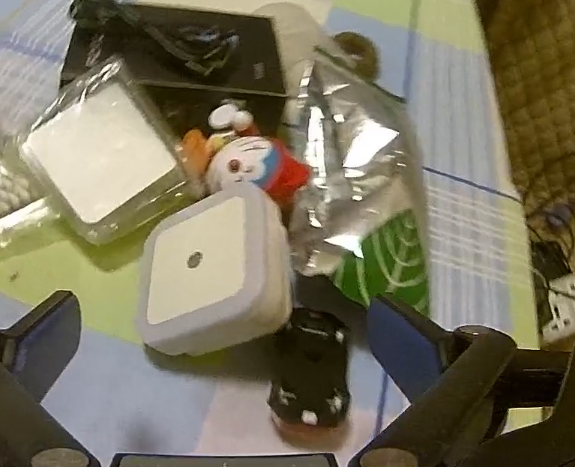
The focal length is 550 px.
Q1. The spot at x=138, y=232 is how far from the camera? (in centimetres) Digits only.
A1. 27.6

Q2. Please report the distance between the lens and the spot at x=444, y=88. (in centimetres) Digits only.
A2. 42.8

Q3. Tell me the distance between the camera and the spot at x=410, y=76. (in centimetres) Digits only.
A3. 42.7

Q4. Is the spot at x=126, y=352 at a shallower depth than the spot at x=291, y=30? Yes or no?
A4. yes

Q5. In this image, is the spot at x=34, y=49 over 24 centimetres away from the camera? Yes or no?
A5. yes

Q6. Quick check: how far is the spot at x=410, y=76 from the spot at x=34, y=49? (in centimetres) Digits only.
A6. 28.6

